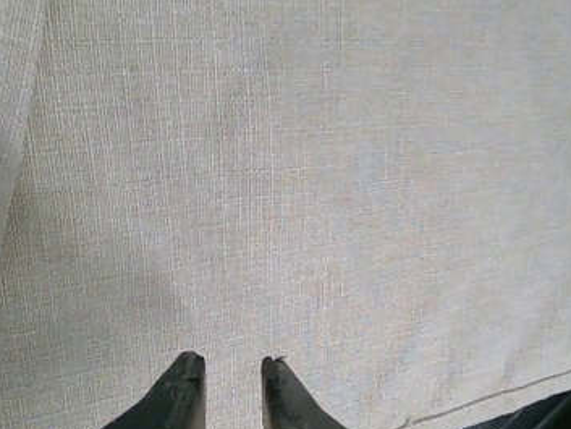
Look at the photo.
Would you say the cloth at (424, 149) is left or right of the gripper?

Right

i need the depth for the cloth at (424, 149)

Roughly 210 millimetres

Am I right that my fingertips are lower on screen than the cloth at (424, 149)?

Yes

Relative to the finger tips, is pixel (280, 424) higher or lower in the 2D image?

Lower

